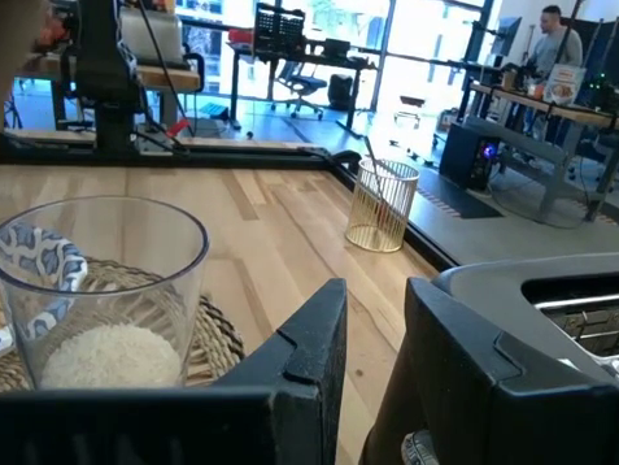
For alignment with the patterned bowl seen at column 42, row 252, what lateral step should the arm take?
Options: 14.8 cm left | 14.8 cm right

14.8 cm left

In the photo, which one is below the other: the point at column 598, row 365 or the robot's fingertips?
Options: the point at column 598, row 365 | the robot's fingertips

the point at column 598, row 365

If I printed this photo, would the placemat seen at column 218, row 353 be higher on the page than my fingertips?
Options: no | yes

no

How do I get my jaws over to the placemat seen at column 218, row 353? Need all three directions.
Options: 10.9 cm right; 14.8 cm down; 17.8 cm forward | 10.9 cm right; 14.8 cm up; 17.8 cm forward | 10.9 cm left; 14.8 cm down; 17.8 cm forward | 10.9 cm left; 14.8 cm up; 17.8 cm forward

10.9 cm left; 14.8 cm down; 17.8 cm forward

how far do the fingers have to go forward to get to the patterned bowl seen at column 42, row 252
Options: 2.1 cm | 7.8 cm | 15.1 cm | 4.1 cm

7.8 cm

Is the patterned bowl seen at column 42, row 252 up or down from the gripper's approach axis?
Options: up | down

down

